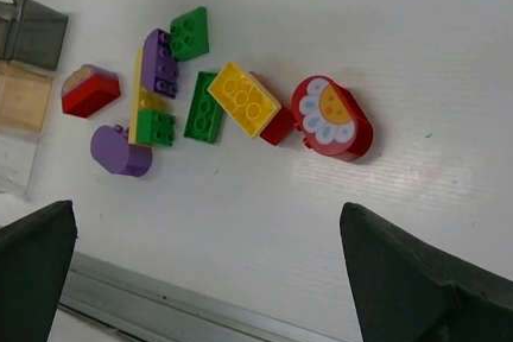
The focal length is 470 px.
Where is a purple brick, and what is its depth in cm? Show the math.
Pixel: (159, 67)
Edge pixels: (159, 93), (162, 30)
Size in the image = sqrt((162 - 159)^2 + (93 - 30)^2) = 63 px
Physical size: about 6.1 cm
Depth = focal length * physical size / size in the image = 470 * 6.1 / 63 = 45.5 cm
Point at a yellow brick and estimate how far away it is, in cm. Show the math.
Pixel: (244, 97)
Edge pixels: (229, 113), (258, 82)
Size in the image = sqrt((258 - 229)^2 + (113 - 82)^2) = 42 px
Physical size: about 3.4 cm
Depth = focal length * physical size / size in the image = 470 * 3.4 / 42 = 38.0 cm
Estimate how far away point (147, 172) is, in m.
0.470
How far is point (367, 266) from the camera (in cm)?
12.1
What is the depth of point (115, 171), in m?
0.454
